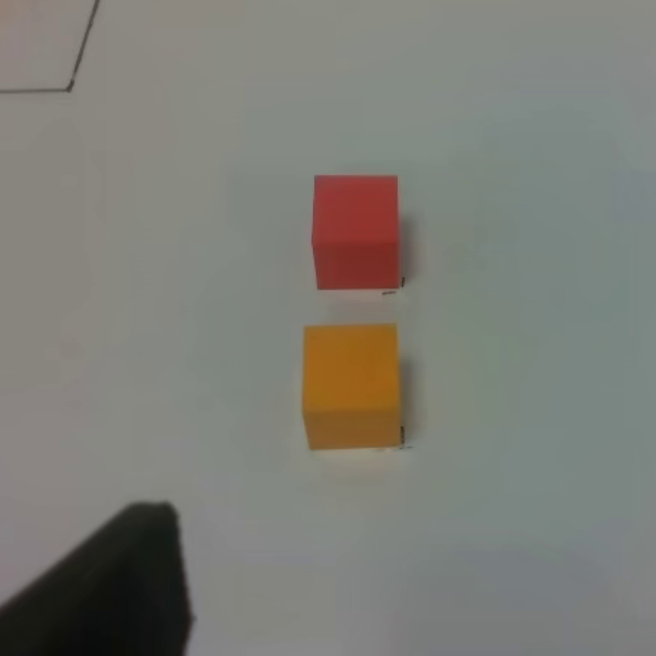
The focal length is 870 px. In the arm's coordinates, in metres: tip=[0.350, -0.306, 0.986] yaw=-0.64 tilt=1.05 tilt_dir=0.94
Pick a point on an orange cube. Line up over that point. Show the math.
Orange cube: at (352, 385)
Spot straight below the gripper: below the image
Gap right in the image: about -0.030 m
Gap up in the image: about 0.148 m
Image right, in the arm's axes = (cos(yaw), sin(yaw)) = (cos(-0.64), sin(-0.64)) = (0.802, -0.597)
Image up, in the arm's axes = (-sin(yaw), cos(yaw)) = (0.597, 0.802)
Move = gap right * image right + gap up * image up = -0.030 * (0.802, -0.597) + 0.148 * (0.597, 0.802) = (0.064, 0.137) m
Goal = tip + move = (0.350, -0.306) + (0.064, 0.137) = (0.414, -0.169) m
Distance to move = sqrt(0.064^2 + 0.137^2) = 0.151 m
Lined up before the move (within 0.02 m)? 0.151 >= 0.02, so no
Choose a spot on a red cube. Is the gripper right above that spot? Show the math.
Red cube: at (358, 228)
Spot straight below the gripper: below the image
Gap right in the image: about -0.030 m
Gap up in the image: about 0.233 m
Image right, in the arm's axes = (cos(yaw), sin(yaw)) = (cos(-0.64), sin(-0.64)) = (0.802, -0.597)
Image up, in the arm's axes = (-sin(yaw), cos(yaw)) = (0.597, 0.802)
Move = gap right * image right + gap up * image up = -0.030 * (0.802, -0.597) + 0.233 * (0.597, 0.802) = (0.115, 0.205) m
Goal = tip + move = (0.350, -0.306) + (0.115, 0.205) = (0.465, -0.101) m
Distance to move = sqrt(0.115^2 + 0.205^2) = 0.235 m
Lined up (within 0.02 m)? 0.235 >= 0.02, so no
